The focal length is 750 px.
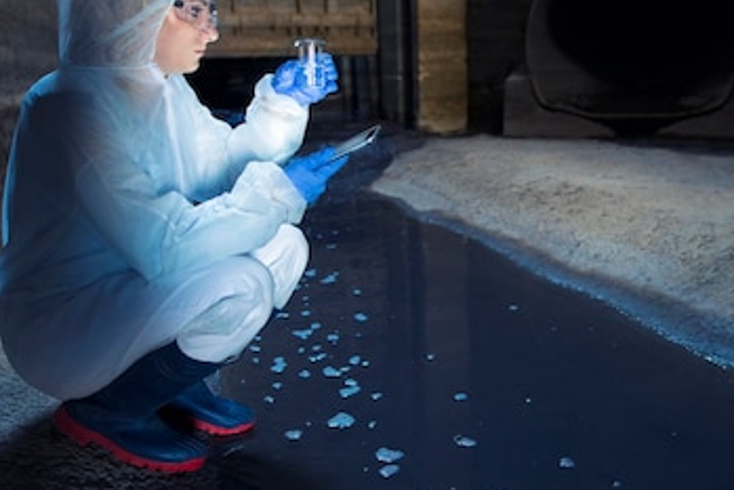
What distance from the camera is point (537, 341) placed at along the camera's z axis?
2.55 metres

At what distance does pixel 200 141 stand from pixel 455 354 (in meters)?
1.10

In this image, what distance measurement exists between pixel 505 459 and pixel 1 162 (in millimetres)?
2872

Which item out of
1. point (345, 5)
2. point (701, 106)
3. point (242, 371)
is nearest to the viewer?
point (242, 371)

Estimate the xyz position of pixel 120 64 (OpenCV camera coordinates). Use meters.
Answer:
(-0.49, -0.36, 1.59)

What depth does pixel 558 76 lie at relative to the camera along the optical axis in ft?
22.6

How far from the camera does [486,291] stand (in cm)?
314

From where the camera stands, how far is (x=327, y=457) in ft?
6.13

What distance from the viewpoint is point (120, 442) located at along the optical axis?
1778 millimetres

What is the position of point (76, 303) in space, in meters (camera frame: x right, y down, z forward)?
(-0.59, 0.12, 1.58)

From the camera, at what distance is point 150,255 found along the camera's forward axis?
1.55m

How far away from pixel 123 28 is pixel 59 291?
0.54 meters

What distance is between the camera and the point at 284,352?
2.59 m

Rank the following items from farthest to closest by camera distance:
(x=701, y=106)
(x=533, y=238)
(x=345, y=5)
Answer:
(x=345, y=5), (x=701, y=106), (x=533, y=238)

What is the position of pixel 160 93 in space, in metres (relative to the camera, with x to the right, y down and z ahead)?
(-0.43, -0.32, 1.67)

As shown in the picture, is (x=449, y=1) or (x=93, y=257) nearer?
(x=93, y=257)

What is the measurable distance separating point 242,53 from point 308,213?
365cm

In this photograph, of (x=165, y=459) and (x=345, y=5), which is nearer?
(x=165, y=459)

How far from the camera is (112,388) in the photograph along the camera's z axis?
5.71ft

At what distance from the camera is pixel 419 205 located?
4.99 m

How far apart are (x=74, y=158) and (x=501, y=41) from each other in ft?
22.2

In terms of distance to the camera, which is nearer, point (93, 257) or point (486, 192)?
point (93, 257)

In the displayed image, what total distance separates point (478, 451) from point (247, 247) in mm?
792
